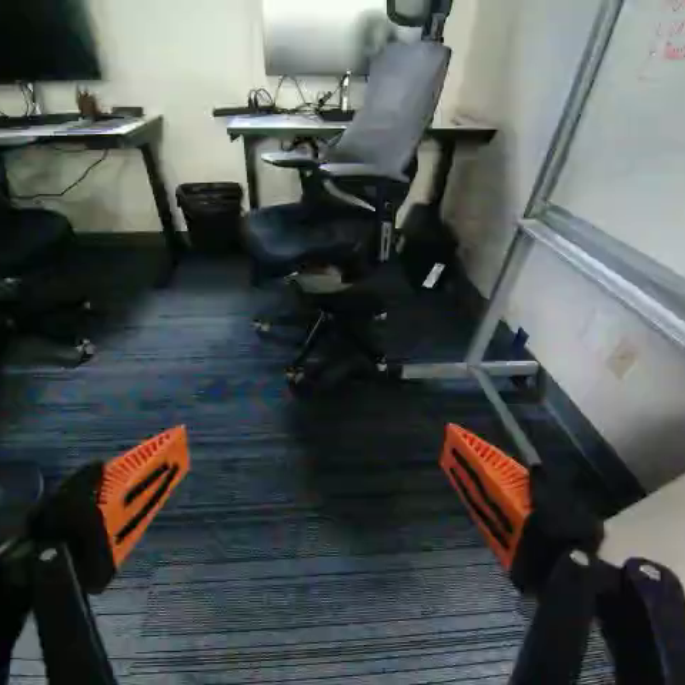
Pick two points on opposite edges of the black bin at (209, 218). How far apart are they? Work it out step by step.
Real span ≈ 39.2 cm
Edge pixels: (209, 183), (209, 251)
Span in pixels = 251 − 183 = 68 px
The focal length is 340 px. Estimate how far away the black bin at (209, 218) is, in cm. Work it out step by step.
Depth = focal length × real span ÷ span in pixels = 340 × 39.2 ÷ 68 = 196.0 cm
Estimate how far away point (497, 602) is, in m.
0.796
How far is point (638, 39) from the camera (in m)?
0.598
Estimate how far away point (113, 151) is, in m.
1.978
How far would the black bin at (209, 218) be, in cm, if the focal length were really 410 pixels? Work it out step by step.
Depth = focal length × real span ÷ span in pixels = 410 × 39.2 ÷ 68 = 236.4 cm
